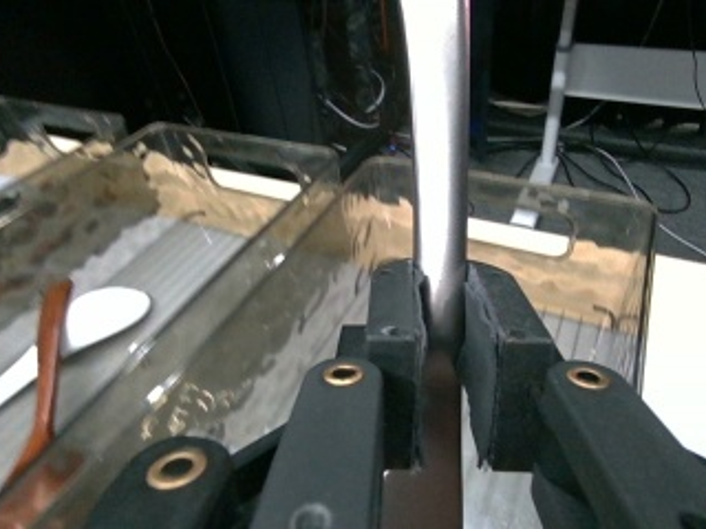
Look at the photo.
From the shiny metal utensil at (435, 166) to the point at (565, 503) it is 5 centimetres.
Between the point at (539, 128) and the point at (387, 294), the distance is 190 centimetres.
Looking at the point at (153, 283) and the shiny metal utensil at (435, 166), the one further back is the point at (153, 283).
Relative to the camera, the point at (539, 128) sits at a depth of 177 centimetres.
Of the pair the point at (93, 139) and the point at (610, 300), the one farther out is the point at (93, 139).
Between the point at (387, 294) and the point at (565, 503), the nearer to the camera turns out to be the point at (565, 503).
